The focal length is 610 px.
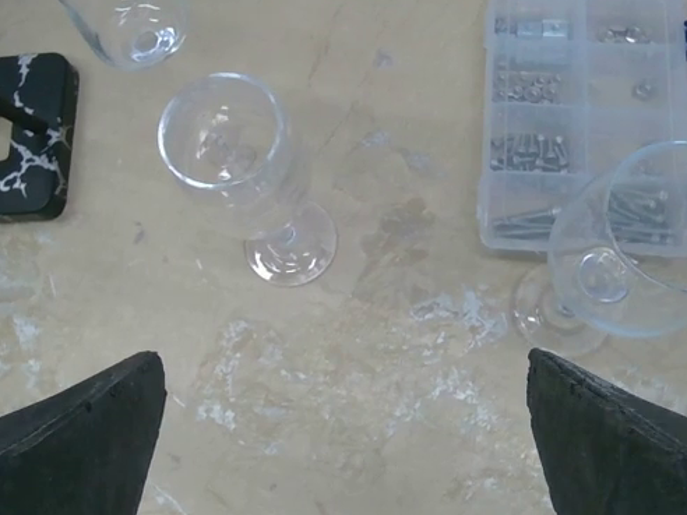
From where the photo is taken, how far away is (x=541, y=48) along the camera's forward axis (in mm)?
432

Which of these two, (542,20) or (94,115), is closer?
(542,20)

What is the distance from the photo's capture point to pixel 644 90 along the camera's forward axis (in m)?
0.415

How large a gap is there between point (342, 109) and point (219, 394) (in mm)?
233

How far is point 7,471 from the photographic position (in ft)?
0.261

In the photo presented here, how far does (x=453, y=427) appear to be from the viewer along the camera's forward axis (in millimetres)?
402

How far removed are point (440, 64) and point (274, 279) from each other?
8.38 inches

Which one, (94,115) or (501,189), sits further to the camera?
(94,115)

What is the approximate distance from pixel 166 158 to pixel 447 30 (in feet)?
0.978

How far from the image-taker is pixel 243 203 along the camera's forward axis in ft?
0.949

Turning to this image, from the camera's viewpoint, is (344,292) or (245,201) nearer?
(245,201)

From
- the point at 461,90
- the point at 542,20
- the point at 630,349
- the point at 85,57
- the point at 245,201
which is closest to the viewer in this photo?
the point at 245,201

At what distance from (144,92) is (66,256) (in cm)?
14.6

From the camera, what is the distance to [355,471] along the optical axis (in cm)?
40.1

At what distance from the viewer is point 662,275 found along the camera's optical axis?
16.22 inches

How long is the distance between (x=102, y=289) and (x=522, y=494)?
1.078 feet

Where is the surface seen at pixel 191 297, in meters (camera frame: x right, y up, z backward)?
(-0.110, -0.030, -0.444)

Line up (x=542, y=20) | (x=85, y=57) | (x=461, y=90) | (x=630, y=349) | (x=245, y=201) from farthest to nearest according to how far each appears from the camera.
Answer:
(x=85, y=57), (x=461, y=90), (x=542, y=20), (x=630, y=349), (x=245, y=201)

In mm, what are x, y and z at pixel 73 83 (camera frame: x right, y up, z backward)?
(-221, 142, -496)

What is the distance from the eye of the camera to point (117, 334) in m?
0.442

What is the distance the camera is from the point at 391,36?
48.7cm

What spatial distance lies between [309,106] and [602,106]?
216mm

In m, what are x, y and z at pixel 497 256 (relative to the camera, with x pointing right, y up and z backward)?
(0.110, 0.001, -0.431)
